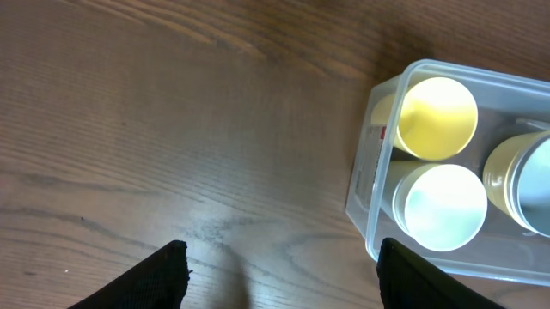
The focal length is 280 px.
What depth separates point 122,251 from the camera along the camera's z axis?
33.0 centimetres

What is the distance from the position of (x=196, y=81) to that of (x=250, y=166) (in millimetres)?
115

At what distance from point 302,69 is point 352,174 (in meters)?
0.139

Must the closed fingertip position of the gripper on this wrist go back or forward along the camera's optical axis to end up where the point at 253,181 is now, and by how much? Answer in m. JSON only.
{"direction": "forward", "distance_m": 0.239}

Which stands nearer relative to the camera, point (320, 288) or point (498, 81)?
point (498, 81)

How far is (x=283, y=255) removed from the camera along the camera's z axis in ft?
1.144

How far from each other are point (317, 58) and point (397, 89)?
0.114 metres

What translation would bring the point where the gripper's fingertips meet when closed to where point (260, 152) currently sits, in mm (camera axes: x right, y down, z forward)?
(-19, -37, 235)

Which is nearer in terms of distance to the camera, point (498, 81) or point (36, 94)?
point (498, 81)

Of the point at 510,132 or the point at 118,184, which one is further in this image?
the point at 510,132

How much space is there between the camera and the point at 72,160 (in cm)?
31.3

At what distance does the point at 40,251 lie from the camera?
32.2 cm

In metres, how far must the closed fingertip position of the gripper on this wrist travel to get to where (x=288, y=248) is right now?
0.267

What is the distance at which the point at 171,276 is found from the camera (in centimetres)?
8.3

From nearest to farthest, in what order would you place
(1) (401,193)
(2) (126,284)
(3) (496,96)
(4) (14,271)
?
1. (2) (126,284)
2. (1) (401,193)
3. (3) (496,96)
4. (4) (14,271)

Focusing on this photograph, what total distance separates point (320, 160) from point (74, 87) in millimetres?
289

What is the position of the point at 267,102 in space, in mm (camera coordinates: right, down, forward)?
(-11, -61, 324)

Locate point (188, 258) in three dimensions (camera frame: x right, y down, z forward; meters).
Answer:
(-0.108, 0.127, 0.338)

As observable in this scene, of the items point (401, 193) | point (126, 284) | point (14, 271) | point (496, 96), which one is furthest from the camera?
point (14, 271)

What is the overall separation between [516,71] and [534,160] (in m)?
0.112

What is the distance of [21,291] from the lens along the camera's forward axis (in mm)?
326

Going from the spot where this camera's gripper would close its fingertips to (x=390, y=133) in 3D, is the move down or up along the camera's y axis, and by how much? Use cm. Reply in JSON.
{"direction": "up", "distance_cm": 5.2}

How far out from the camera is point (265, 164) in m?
0.333

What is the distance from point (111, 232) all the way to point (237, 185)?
158 mm

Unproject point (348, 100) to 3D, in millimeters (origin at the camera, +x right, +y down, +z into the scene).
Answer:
(84, -64, 331)

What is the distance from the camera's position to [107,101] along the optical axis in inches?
12.13

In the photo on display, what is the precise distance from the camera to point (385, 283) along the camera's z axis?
0.090m
